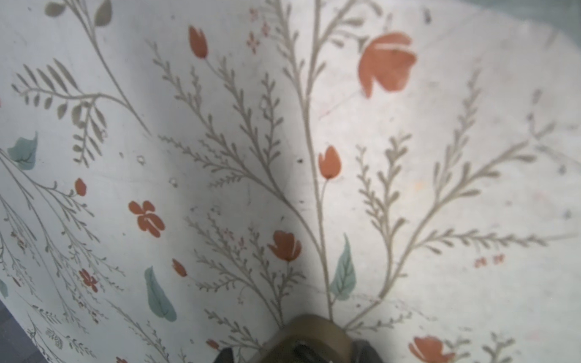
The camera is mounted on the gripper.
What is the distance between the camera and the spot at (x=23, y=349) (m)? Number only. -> 0.293
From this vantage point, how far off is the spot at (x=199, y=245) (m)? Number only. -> 0.108
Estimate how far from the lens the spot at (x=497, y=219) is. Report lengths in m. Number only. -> 0.062
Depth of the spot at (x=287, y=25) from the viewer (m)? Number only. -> 0.065
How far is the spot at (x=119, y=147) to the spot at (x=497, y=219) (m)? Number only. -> 0.117
